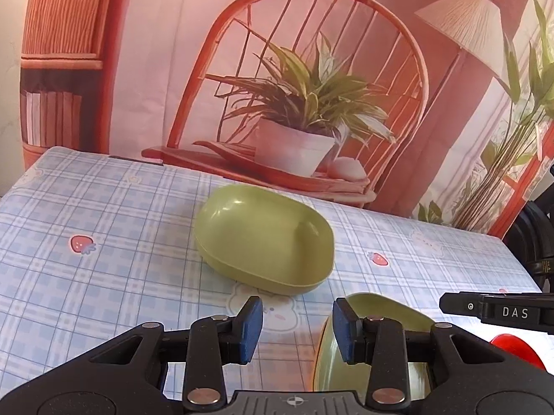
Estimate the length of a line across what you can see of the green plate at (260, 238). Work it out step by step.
Actual size ≈ 14.9 cm
Edges: (197, 215), (333, 264)
Size in the image = √((333 − 197)² + (264 − 215)²) = 145 px
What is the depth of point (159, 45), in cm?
37.7
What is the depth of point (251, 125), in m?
0.497
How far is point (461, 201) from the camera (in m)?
0.703
